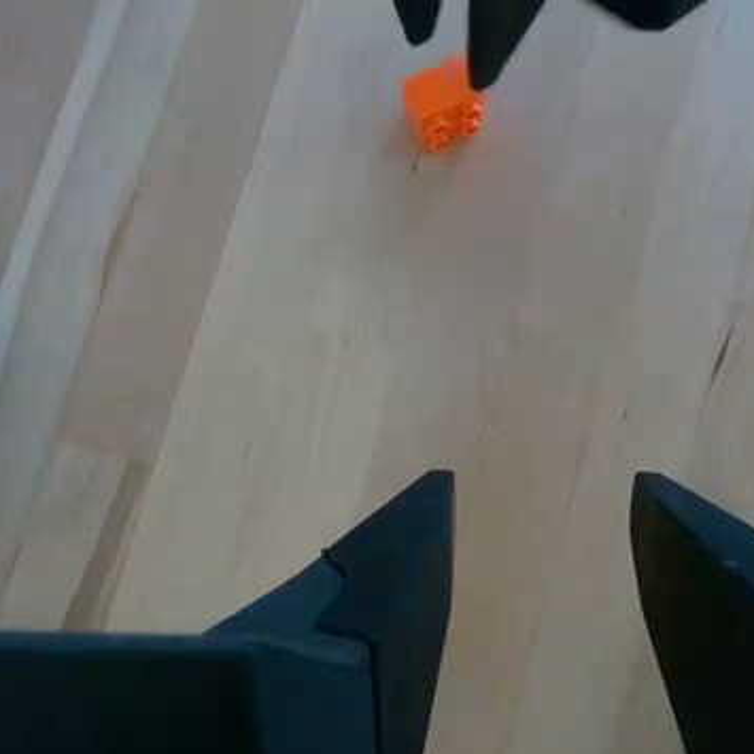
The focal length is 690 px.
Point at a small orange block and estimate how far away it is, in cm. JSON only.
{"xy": [442, 103], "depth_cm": 31.4}
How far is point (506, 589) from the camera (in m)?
0.32
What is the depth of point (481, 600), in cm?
31.6
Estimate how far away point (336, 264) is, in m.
0.32
